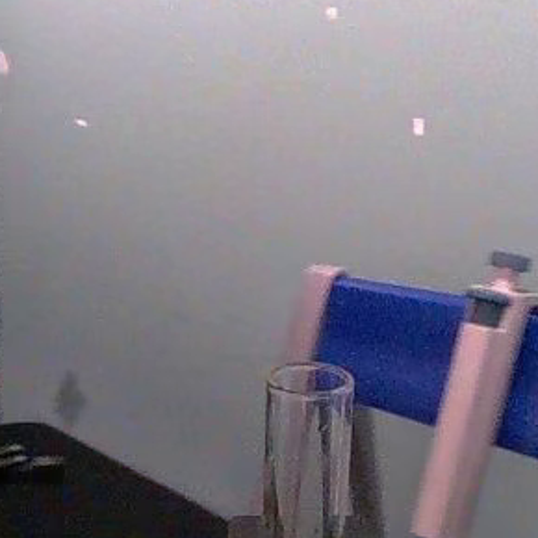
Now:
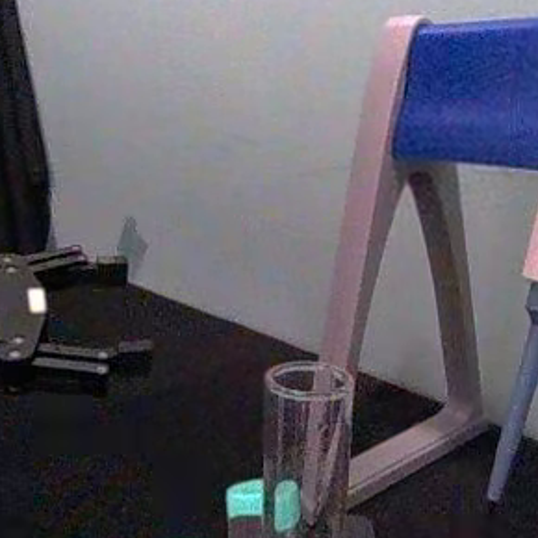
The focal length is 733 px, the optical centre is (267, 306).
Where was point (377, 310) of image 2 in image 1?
hidden
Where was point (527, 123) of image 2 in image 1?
[423, 383]
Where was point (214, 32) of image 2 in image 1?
[162, 219]
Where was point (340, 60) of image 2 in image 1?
[274, 264]
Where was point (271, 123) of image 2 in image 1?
[210, 308]
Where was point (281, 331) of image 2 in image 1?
[209, 499]
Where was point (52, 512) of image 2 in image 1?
out of view
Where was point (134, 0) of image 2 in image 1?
[90, 178]
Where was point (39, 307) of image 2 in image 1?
out of view
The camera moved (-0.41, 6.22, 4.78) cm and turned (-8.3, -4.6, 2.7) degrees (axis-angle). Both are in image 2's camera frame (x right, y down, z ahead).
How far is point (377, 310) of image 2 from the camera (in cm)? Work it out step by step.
Match in image 1: hidden, so can't triangulate
Depth by eye ~ 59.1 cm
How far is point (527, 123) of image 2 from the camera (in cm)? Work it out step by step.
Match in image 1: (423, 383)
Lens distortion: small
Corrected for the turn = (423, 383) rotated by (8.3, 4.6, -2.7) degrees = (486, 268)
Parallax in y = 268 - 123 = 145 px
Pixels from centre = 268 - 306 = -38 px
Depth = (focal length * move down - pixels from centre * move ahead) / parallax = (733 * 6.22 - (-38) * 4.78) / 145 = (4559.26 - (-181.64)) / 145 = 4740.9 / 145 = 32.7 cm
